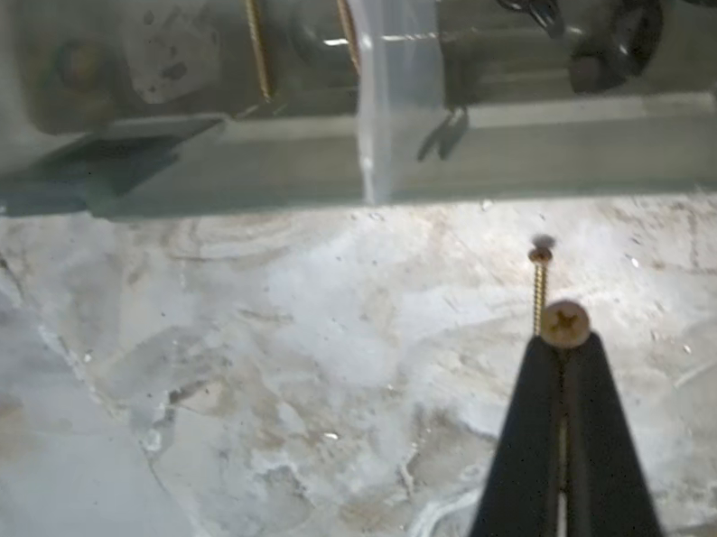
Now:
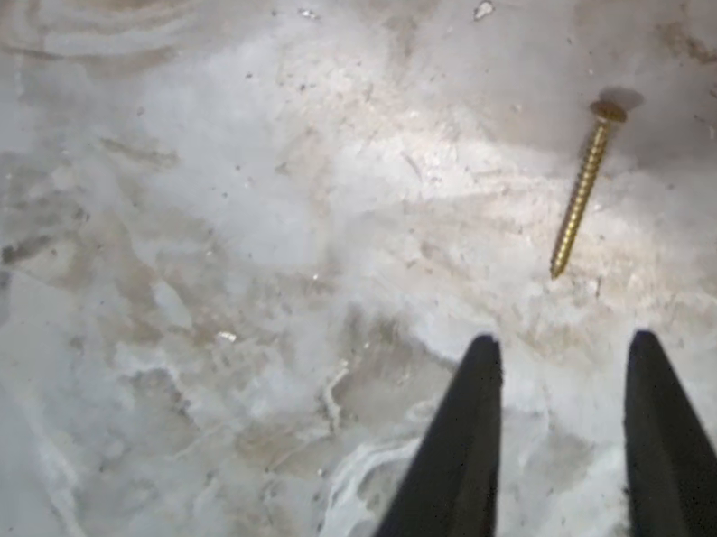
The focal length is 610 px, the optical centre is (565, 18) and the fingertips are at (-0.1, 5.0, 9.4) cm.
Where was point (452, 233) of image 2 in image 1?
[479, 346]
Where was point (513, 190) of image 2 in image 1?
[517, 314]
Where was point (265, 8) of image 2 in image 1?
[347, 216]
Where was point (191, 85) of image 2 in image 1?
[300, 268]
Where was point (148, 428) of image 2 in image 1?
[276, 510]
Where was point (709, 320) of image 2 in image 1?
[653, 385]
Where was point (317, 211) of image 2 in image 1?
[389, 342]
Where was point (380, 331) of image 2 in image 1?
[437, 419]
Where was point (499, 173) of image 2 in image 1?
[507, 304]
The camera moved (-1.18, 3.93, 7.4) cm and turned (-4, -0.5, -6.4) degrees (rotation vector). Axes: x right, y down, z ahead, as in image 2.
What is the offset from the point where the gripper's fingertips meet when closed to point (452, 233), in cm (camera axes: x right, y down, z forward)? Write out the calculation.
In image 1: (479, 346)
Lens distortion: small, but non-square pixels can throw off triangulation
Estimated depth ≈ 13.1 cm
Right of the camera ≈ -2.4 cm
Down from the camera ≈ 4.3 cm
Offset = (right, down, depth) − fingertips = (-2.4, 4.3, 13.1) − (-0.1, 5.0, 9.4) = (-2.3, -0.7, 3.7) cm
Is that point where the fingertips would close? no
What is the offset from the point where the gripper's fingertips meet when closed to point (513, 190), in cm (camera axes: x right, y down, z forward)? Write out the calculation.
In image 1: (517, 314)
Lens distortion: small, but non-square pixels can throw off triangulation
Estimated depth ≈ 12.7 cm
Right of the camera ≈ -1.1 cm
Down from the camera ≈ 3.4 cm
Offset = (right, down, depth) − fingertips = (-1.1, 3.4, 12.7) − (-0.1, 5.0, 9.4) = (-1.0, -1.6, 3.3) cm
Is that point where the fingertips would close? no
